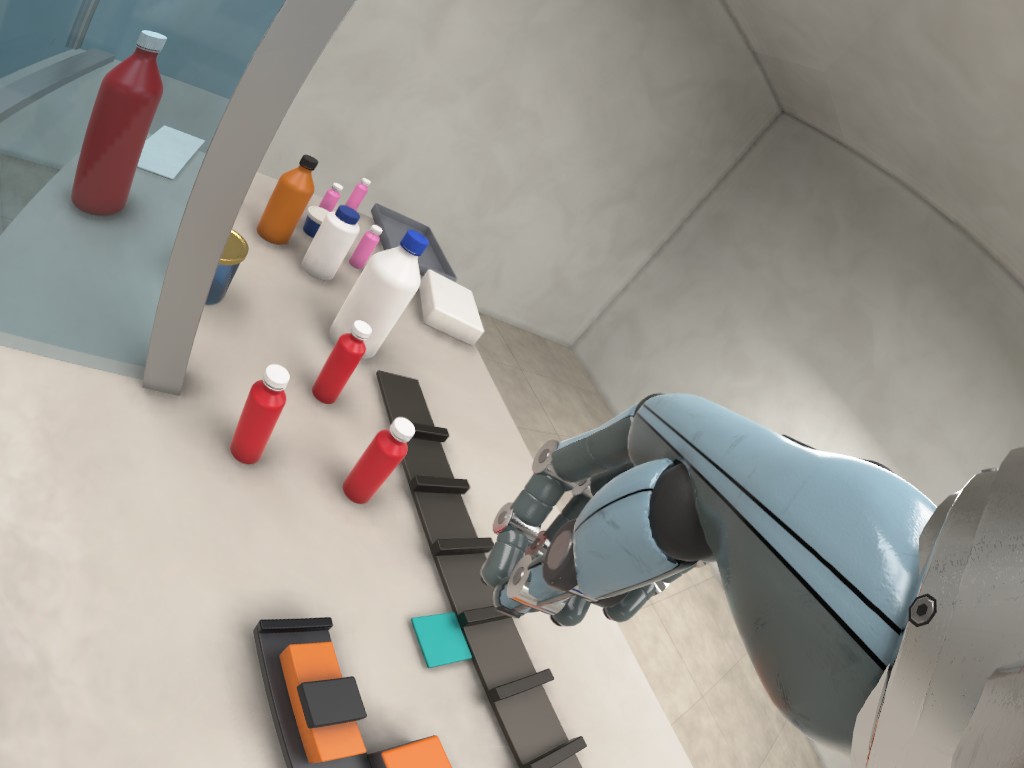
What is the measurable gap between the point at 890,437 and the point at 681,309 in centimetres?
190.7

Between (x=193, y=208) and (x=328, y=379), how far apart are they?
306 mm

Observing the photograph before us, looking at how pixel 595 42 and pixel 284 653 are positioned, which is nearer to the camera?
pixel 284 653

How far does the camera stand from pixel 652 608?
7.133 feet

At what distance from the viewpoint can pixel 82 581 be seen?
24.3 cm

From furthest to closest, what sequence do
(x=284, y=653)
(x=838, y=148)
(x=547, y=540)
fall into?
(x=838, y=148), (x=284, y=653), (x=547, y=540)

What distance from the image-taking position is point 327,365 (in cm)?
57.8

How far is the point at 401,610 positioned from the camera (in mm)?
455

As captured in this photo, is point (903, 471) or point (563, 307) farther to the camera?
point (563, 307)

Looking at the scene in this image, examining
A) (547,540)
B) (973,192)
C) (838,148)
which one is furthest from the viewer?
(838,148)

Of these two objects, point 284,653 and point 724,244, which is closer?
point 284,653

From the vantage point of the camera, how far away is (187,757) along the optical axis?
0.208 meters

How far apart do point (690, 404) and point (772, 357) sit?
3.324 metres

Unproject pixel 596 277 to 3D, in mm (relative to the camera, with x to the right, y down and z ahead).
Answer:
(706, -890, 3746)

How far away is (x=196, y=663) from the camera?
0.897 ft

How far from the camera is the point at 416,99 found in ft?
7.069

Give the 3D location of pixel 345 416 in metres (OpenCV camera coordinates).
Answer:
(-0.233, 0.046, 0.618)

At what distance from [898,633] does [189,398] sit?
23.58 inches

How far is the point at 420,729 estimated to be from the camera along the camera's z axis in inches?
14.07

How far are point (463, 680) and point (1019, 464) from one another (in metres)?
0.521

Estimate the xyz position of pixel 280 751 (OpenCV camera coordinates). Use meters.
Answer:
(-0.193, 0.306, 0.263)

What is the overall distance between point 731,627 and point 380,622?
2.942 m

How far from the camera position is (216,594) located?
332mm
